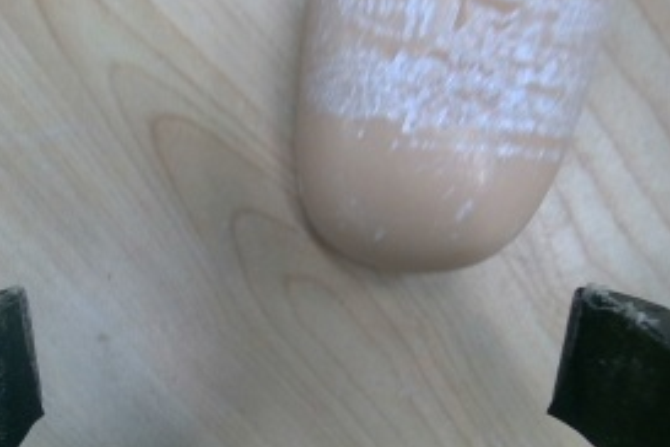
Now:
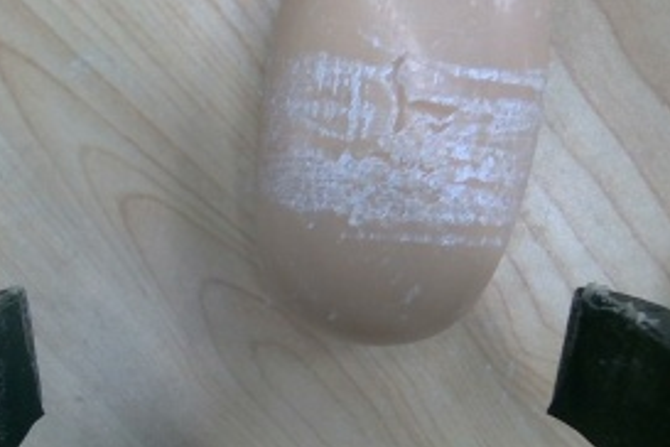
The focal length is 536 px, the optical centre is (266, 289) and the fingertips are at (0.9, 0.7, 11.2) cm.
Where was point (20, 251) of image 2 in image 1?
[43, 177]
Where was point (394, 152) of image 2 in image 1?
[453, 52]
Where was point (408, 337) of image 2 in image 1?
[456, 259]
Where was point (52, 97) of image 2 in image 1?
[82, 8]
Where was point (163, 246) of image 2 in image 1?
[194, 172]
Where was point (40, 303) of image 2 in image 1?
[62, 233]
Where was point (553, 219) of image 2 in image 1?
[602, 146]
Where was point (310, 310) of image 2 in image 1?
[355, 229]
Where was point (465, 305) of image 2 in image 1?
[517, 224]
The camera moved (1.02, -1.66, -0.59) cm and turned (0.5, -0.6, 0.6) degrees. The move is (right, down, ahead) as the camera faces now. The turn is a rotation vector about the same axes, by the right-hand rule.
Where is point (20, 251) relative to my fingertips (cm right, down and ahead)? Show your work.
In image 1: (43, 177)
Lens distortion: small
Without the rotation = (43, 177) rotated by (-0.5, 0.6, -0.6) degrees = (49, 185)
Disparity in y = 185 - 251 = -66 px
Pixels from centre = 185 - 289 = -104 px
Depth = (focal length * move down - pixels from centre * move ahead) / disparity = (536 * (-1.66) - (-104) * (-0.59)) / (-66) = (-889.76 - 61.36) / (-66) = -951.12 / (-66) = 14.4 cm
Right of the camera = (x - centre x) * depth / focal length = (20 - 266) * 14.4 / 536 = -6.6 cm
Down from the camera = (y - centre y) * depth / focal length = (251 - 289) * 14.4 / 536 = -1.0 cm
From the fingertips = (right, down, depth) - fingertips = (-6.6, -1.0, 14.4) - (0.9, 0.7, 11.2) = (-7.5, -1.7, 3.2) cm
Is that point where the fingertips would close? no
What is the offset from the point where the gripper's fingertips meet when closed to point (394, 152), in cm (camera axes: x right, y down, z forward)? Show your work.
In image 1: (453, 52)
Lens distortion: small
Without the rotation = (453, 52) rotated by (-0.5, 0.6, -0.6) degrees = (456, 55)
Disparity in y = 55 - 152 = -97 px
Pixels from centre = 55 - 289 = -234 px
Depth = (focal length * move down - pixels from centre * move ahead) / disparity = (536 * (-1.66) - (-234) * (-0.59)) / (-97) = (-889.76 - 138.06) / (-97) = -1027.82 / (-97) = 10.6 cm
Right of the camera = (x - centre x) * depth / focal length = (394 - 266) * 10.6 / 536 = 2.5 cm
Down from the camera = (y - centre y) * depth / focal length = (152 - 289) * 10.6 / 536 = -2.7 cm
From the fingertips = (right, down, depth) - fingertips = (2.5, -2.7, 10.6) - (0.9, 0.7, 11.2) = (1.6, -3.4, -0.6) cm
Is that point where the fingertips would close? no
